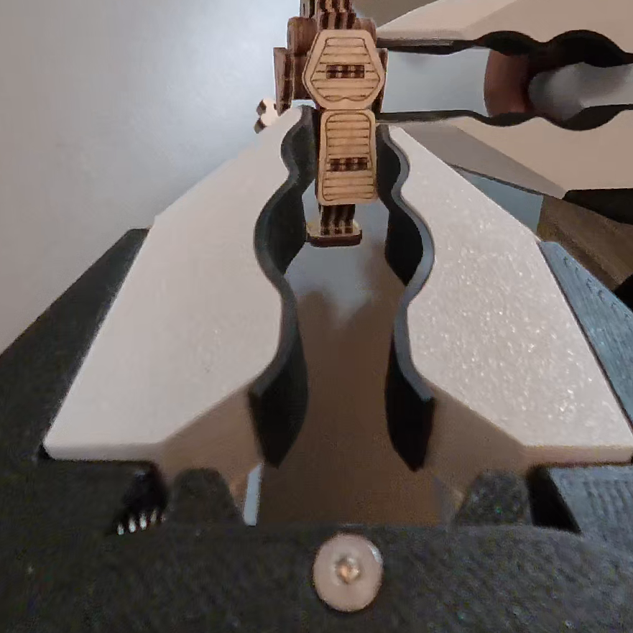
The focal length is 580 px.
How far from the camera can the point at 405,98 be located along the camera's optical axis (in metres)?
0.279

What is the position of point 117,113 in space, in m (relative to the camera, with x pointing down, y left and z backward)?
(-0.070, 0.066, -0.185)

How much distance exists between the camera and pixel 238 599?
56mm

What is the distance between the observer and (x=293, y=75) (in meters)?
0.134

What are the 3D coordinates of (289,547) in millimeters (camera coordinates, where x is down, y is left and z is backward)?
(19, 2, -59)

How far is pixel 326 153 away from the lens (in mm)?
136

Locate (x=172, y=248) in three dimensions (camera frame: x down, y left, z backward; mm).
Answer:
(-13, 22, -93)

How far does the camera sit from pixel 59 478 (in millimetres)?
69

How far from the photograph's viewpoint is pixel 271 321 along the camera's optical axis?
3.22 inches

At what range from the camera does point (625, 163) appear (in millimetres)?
165

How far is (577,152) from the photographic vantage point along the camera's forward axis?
0.522 ft

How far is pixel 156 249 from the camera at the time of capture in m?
0.093
